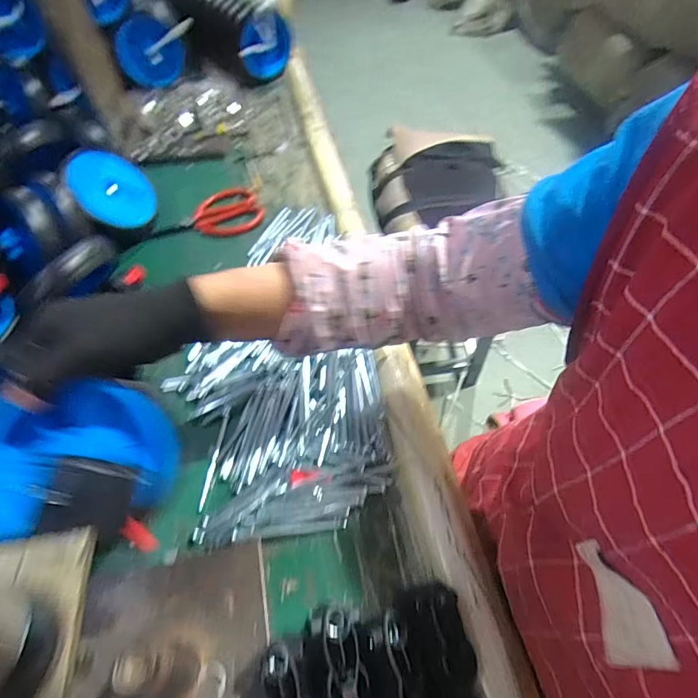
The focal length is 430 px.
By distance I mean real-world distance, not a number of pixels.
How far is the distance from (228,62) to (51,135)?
457 millimetres

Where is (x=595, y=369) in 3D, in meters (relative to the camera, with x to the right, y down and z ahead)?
(0.140, 0.012, 0.247)

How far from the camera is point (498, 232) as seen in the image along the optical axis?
28.4 cm

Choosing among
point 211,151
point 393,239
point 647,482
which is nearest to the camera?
point 647,482

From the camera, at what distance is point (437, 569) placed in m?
0.351

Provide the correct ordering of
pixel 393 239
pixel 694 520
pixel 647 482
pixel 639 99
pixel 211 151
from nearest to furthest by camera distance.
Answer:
pixel 694 520 → pixel 647 482 → pixel 393 239 → pixel 211 151 → pixel 639 99

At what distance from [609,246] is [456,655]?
0.289 m

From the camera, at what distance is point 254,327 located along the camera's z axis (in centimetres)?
33.9

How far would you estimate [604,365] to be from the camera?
23.7cm

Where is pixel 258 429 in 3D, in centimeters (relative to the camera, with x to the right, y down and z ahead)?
(-9.4, 8.5, 45.5)

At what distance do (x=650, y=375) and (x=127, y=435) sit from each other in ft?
1.114

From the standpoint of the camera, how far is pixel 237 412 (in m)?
0.468

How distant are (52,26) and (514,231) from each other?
898mm

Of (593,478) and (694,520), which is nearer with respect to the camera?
(694,520)

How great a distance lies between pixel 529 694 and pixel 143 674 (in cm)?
26.0

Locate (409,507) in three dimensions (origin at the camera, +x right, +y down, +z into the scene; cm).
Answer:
(5.5, 14.4, 39.5)

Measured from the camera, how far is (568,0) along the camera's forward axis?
7.066 feet

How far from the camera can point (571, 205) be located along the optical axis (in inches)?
9.53

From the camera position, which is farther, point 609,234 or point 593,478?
point 593,478

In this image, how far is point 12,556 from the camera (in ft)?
0.644

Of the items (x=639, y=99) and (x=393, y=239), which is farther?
(x=639, y=99)

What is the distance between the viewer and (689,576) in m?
0.191

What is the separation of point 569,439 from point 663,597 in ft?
0.295
